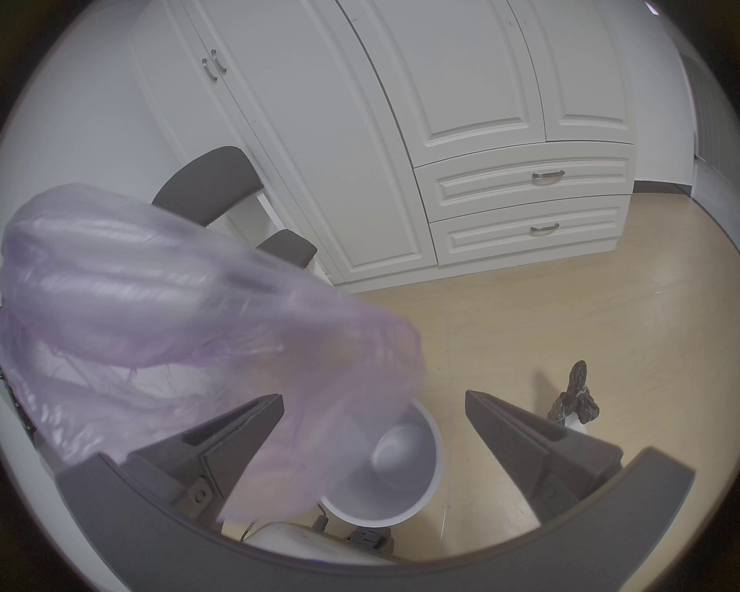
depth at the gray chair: 46.0 cm.
